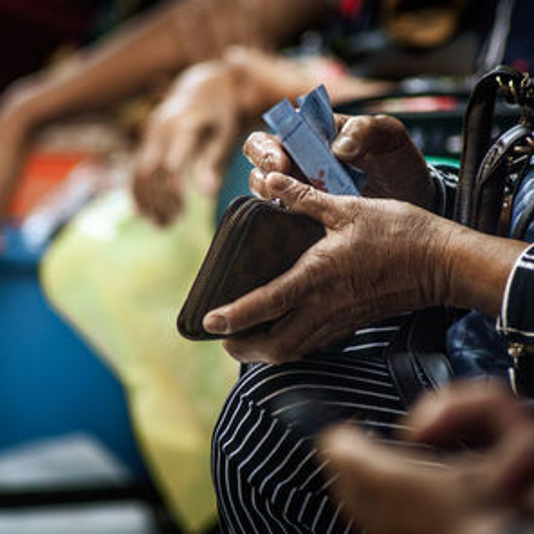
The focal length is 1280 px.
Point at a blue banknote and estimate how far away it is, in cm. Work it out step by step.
Pixel: (313, 141)
Endpoints: (287, 100), (345, 193)
Apparent size = √((345 − 287)² + (193 − 100)²) = 110 px
True size ≈ 6.5 cm
Depth = focal length × true size ÷ apparent size = 1280 × 6.5 ÷ 110 = 75.6 cm
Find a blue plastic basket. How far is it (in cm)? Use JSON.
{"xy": [2, 358], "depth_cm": 182.4}
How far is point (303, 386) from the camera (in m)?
0.771
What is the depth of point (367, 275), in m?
0.743
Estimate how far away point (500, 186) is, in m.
0.756
